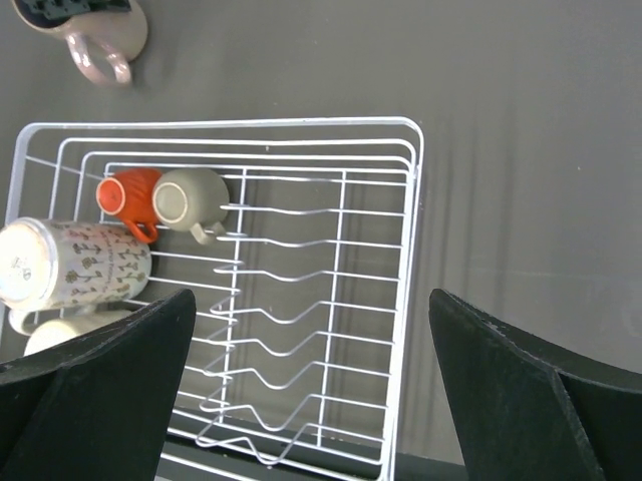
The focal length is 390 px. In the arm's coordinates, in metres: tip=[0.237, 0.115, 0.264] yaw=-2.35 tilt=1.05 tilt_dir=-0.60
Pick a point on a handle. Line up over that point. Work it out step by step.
Handle: pixel (76, 40)
Going straight down, the gripper lands at: (389, 299)
Error right in the image ~ -0.312 m
Error up in the image ~ 0.272 m
Image right, in the arm's axes = (cos(yaw), sin(yaw)) = (cos(-2.35), sin(-2.35)) = (-0.703, -0.711)
Image up, in the arm's axes = (-sin(yaw), cos(yaw)) = (0.711, -0.703)
Move = error right * image right + error up * image up = -0.312 * (-0.703, -0.711) + 0.272 * (0.711, -0.703) = (0.413, 0.031) m
New position = tip + move = (0.237, 0.115) + (0.413, 0.031) = (0.650, 0.146) m
Length of the move = sqrt(0.413**2 + 0.031**2) = 0.414 m
Already lined up (within 0.02 m)? 0.414 >= 0.02, so no
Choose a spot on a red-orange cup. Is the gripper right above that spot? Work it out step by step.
Red-orange cup: pixel (123, 194)
Going straight down, the gripper lands at: (389, 299)
Error right in the image ~ -0.254 m
Error up in the image ~ 0.103 m
Image right, in the arm's axes = (cos(yaw), sin(yaw)) = (cos(-2.35), sin(-2.35)) = (-0.703, -0.711)
Image up, in the arm's axes = (-sin(yaw), cos(yaw)) = (0.711, -0.703)
Move = error right * image right + error up * image up = -0.254 * (-0.703, -0.711) + 0.103 * (0.711, -0.703) = (0.252, 0.108) m
New position = tip + move = (0.237, 0.115) + (0.252, 0.108) = (0.489, 0.223) m
Length of the move = sqrt(0.252**2 + 0.108**2) = 0.274 m
Lined up (within 0.02 m)? 0.274 >= 0.02, so no
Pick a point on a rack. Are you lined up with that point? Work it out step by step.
Rack: pixel (291, 381)
Going straight down, the gripper lands at: (389, 299)
Error right in the image ~ -0.103 m
Error up in the image ~ -0.084 m
Image right, in the arm's axes = (cos(yaw), sin(yaw)) = (cos(-2.35), sin(-2.35)) = (-0.703, -0.711)
Image up, in the arm's axes = (-sin(yaw), cos(yaw)) = (0.711, -0.703)
Move = error right * image right + error up * image up = -0.103 * (-0.703, -0.711) + (-0.084) * (0.711, -0.703) = (0.013, 0.132) m
New position = tip + move = (0.237, 0.115) + (0.013, 0.132) = (0.250, 0.247) m
Length of the move = sqrt(0.013**2 + 0.132**2) = 0.133 m
Lined up (within 0.02 m)? 0.133 >= 0.02, so no
